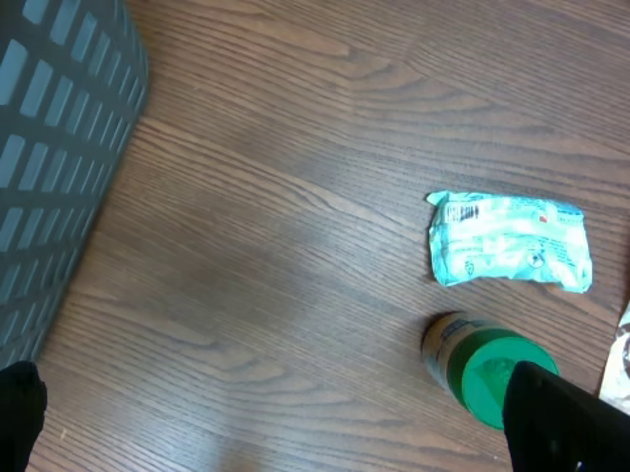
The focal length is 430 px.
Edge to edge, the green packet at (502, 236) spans 0.07 m.
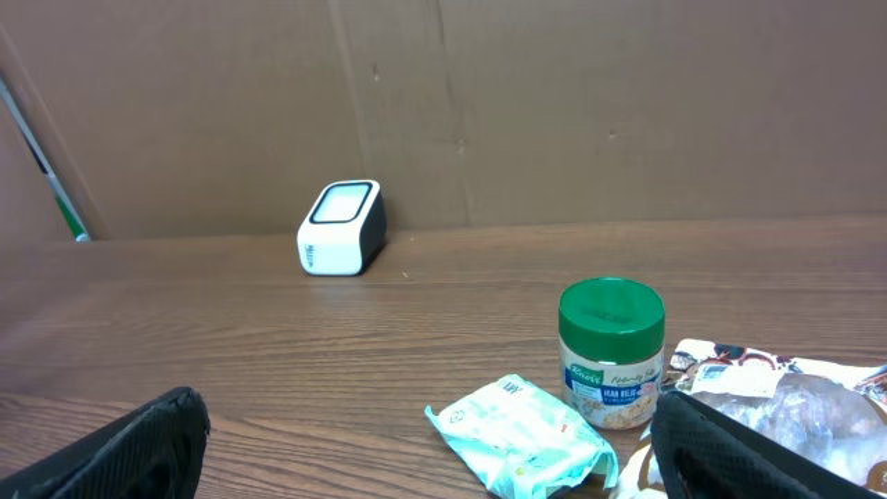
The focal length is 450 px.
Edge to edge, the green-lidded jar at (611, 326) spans 0.06 m.
